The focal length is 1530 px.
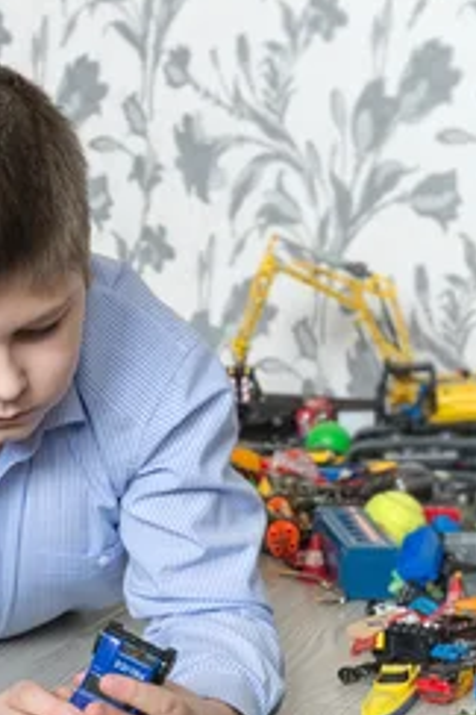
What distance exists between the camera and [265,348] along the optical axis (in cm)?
280

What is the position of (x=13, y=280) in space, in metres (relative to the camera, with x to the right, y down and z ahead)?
(-0.16, -0.05, 1.06)

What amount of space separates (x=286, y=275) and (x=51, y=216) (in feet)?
5.47

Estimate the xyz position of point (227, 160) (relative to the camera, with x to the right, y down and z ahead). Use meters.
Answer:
(-0.02, -0.34, 2.75)

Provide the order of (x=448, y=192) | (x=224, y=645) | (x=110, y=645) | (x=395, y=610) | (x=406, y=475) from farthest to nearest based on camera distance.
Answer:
(x=448, y=192), (x=406, y=475), (x=395, y=610), (x=224, y=645), (x=110, y=645)

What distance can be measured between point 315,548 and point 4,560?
564 mm

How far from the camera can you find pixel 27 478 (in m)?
1.34

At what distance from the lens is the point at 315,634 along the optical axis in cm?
163

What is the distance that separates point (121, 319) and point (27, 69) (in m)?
1.58

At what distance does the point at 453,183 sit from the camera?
2.65 metres

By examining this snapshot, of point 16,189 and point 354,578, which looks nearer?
point 16,189

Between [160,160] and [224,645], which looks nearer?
[224,645]

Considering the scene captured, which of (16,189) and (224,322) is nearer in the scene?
(16,189)

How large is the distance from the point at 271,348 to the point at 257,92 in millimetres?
448

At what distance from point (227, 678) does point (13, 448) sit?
0.28 meters

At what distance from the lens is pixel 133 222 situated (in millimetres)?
2829

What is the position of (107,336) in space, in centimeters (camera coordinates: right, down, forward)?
(-11, -2, 133)

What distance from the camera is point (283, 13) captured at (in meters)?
2.68

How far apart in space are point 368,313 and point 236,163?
16.4 inches

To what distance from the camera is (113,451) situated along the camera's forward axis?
52.6 inches

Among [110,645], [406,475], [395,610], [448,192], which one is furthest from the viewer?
[448,192]

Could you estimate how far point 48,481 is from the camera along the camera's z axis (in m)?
1.35

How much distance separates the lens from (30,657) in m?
1.51
